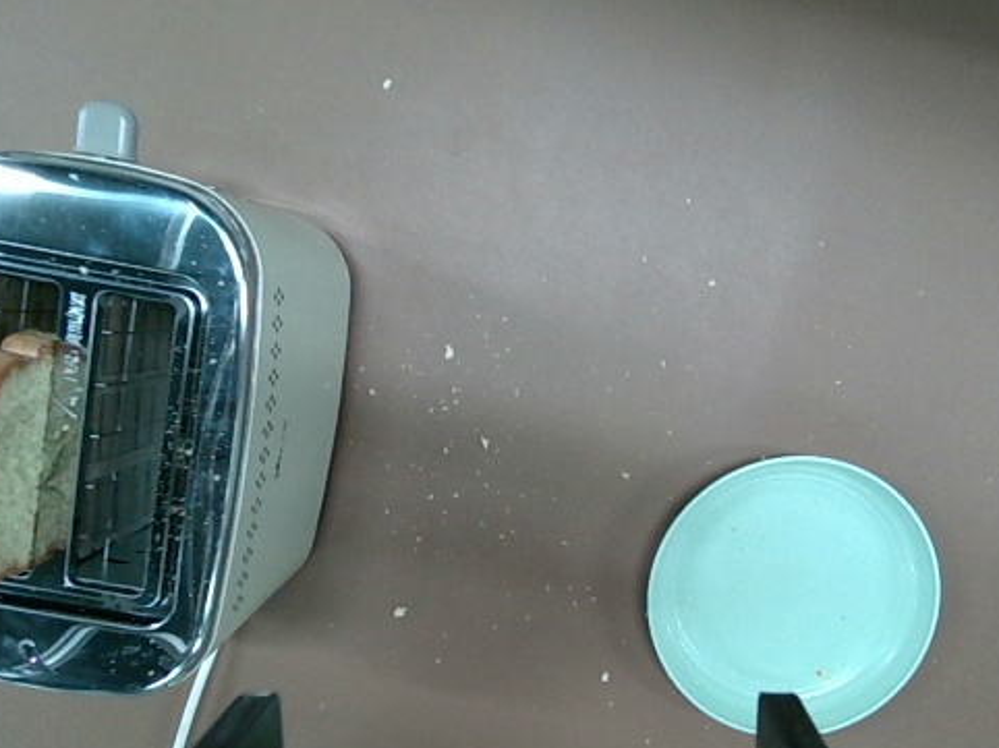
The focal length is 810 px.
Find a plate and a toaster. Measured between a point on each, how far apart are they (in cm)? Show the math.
Plate: at (794, 583), depth ~ 55.7 cm
Toaster: at (200, 299), depth ~ 35.6 cm
Offset across the image ~ 36.3 cm
Depth offset = 55.7 - 35.6 = 20.1 cm
Distance = sqrt(offset across the image**2 + depth offset**2) = sqrt(36.3**2 + 20.1**2) = 41.5 cm
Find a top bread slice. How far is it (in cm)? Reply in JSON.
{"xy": [7, 434], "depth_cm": 32.5}
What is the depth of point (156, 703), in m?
0.566
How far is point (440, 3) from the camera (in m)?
0.510
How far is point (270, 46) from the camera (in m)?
0.512
